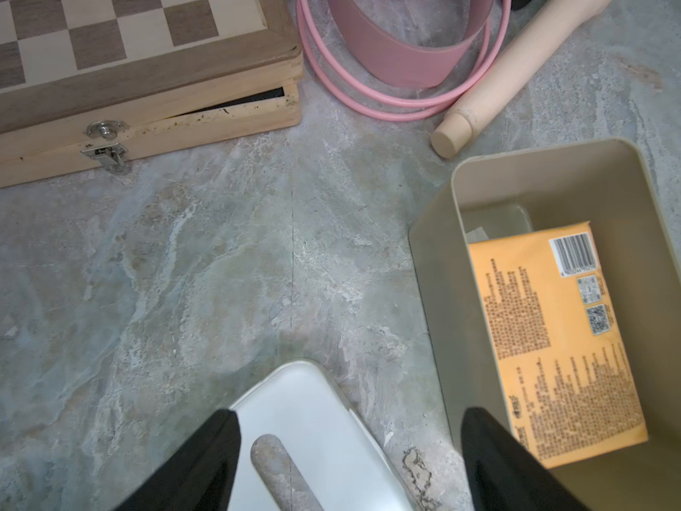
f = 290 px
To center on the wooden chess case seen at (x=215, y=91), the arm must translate left.
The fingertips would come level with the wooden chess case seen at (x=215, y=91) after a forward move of 17 centimeters.
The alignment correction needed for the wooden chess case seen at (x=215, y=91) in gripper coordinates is 9 centimeters to the left and 10 centimeters up.
